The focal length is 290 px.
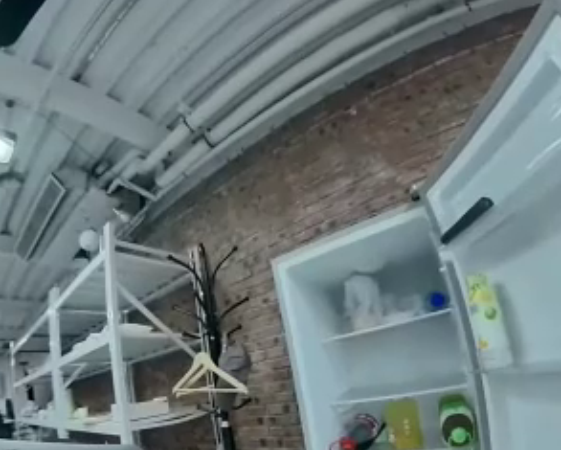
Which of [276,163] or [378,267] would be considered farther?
[276,163]

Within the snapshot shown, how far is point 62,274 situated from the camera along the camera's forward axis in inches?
124.70

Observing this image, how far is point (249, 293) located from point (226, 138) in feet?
3.06

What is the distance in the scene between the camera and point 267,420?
50.26 inches

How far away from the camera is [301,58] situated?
64.03 inches

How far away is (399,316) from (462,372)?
1.136 ft

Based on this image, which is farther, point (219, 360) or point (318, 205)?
point (318, 205)

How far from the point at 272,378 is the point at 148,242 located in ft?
5.17

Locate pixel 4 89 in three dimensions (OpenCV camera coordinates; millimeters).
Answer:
(-1370, -843, 1147)

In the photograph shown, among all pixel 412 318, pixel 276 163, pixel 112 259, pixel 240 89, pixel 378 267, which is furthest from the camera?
pixel 276 163

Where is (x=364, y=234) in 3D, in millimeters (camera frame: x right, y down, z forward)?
(223, 20, 786)

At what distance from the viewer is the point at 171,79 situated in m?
1.79

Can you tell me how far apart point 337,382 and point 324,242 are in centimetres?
47.9

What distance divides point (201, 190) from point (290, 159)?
71.3cm

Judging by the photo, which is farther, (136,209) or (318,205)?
(136,209)

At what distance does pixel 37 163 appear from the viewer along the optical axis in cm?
188.7

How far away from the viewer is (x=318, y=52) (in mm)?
1482

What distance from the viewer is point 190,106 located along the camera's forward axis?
1926 mm

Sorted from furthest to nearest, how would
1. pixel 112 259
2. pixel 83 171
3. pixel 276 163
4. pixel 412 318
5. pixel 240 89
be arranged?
pixel 83 171
pixel 276 163
pixel 240 89
pixel 112 259
pixel 412 318

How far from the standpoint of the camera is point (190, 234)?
2014mm

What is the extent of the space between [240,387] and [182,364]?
1.04m

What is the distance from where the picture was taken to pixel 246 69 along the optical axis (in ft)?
4.85

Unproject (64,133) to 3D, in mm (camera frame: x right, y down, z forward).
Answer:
(-1482, -754, 1786)
